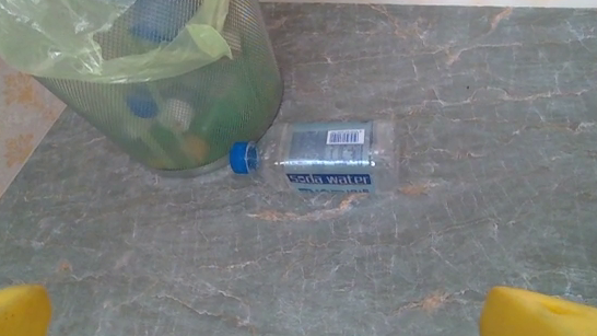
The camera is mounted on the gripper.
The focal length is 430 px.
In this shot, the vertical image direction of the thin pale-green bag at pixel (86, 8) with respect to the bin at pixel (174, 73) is up.
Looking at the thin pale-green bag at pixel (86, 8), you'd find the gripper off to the right in this shot.
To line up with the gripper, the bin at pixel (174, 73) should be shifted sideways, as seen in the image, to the right.
